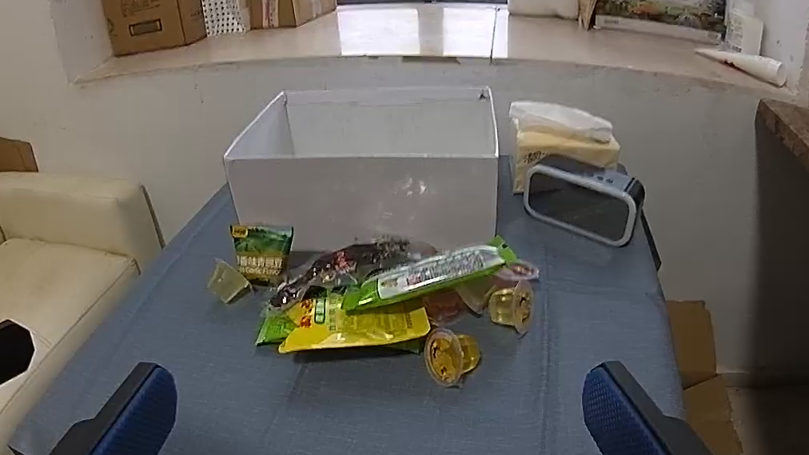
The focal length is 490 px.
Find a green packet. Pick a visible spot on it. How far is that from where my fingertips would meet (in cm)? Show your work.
Where the fingertips would meet: pixel (378, 361), depth ≈ 12.9 cm
Green packet: pixel (444, 270), depth ≈ 40.4 cm
Ahead = object depth - fingertip depth = 40.4 - 12.9 = 27.5 cm
Right of the fingertips ≈ 5.7 cm
Down from the fingertips ≈ 0.1 cm
Total distance = sqrt(ahead^2 + right^2 + down^2) = sqrt(27.5^2 + 5.7^2 + 0.1^2) = 28.1 cm
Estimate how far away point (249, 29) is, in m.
1.057
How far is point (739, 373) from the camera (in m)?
0.908
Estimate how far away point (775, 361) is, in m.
0.871
